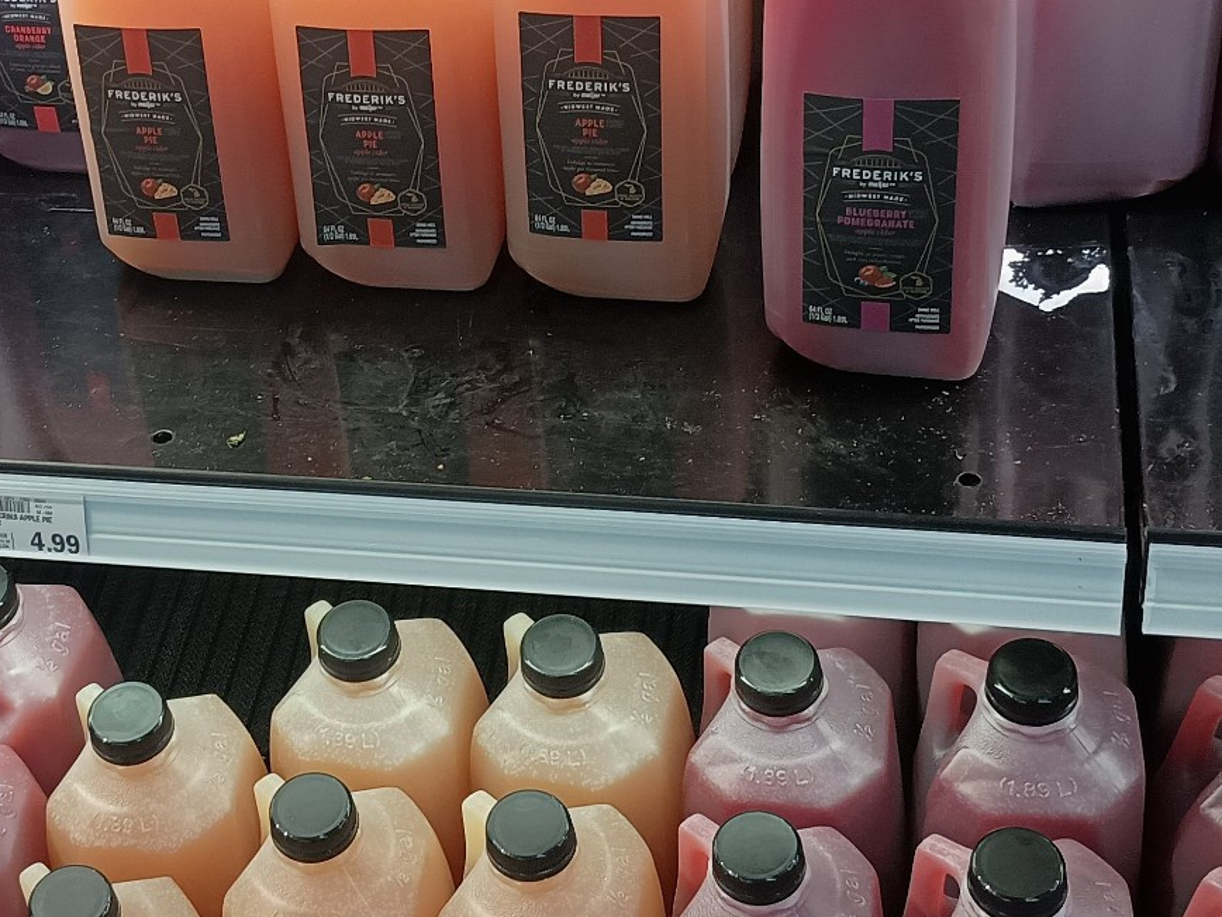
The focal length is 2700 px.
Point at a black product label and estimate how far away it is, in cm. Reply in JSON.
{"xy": [880, 213], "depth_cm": 113.1}
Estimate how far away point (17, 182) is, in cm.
139.5
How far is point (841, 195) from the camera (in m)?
1.135
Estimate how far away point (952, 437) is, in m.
1.130
